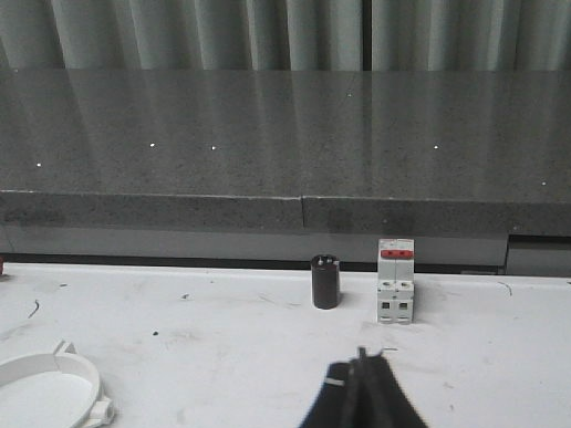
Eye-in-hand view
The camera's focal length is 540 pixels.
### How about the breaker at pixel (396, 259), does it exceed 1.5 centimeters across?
Yes

